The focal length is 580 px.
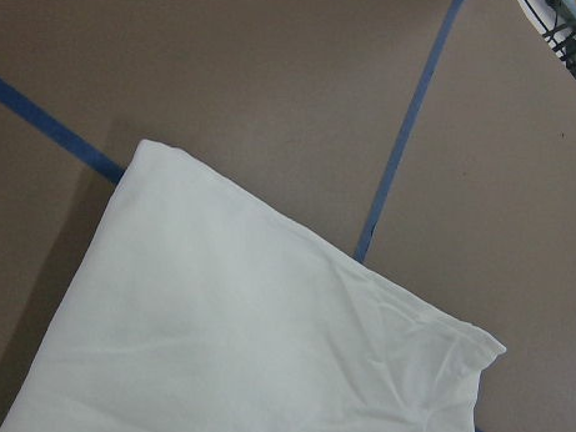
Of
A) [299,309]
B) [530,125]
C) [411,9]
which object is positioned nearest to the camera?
[299,309]

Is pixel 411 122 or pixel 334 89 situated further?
pixel 411 122

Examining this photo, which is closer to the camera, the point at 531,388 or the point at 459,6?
the point at 531,388

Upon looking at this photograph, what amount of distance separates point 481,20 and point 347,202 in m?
0.262

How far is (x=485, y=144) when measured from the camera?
526 mm

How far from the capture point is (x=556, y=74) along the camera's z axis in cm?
62.1

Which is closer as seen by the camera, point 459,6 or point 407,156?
point 407,156

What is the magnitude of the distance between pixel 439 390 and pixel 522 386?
113 millimetres

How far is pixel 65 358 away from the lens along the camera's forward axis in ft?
0.929

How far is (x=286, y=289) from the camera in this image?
0.369 m

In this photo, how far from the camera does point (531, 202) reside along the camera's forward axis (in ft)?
1.818

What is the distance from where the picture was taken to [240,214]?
35.9 centimetres

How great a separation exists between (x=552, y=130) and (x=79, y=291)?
1.634 ft

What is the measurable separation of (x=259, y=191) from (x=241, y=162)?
0.021 m

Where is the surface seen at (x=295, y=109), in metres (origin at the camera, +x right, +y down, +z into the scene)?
(0.005, -0.073, 0.403)

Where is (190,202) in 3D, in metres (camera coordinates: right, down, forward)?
(-0.057, -0.008, 0.339)

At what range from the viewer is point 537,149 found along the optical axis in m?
0.576

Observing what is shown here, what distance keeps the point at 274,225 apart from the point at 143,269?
3.70 inches

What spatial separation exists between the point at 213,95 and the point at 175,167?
0.058 m

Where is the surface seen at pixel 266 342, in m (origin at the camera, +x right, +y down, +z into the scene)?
(-0.013, 0.078, 0.354)

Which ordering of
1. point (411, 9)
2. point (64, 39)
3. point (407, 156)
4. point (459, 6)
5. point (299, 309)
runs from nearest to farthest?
point (64, 39), point (299, 309), point (407, 156), point (411, 9), point (459, 6)

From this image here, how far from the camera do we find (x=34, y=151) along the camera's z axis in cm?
29.4

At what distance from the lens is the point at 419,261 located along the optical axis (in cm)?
44.9
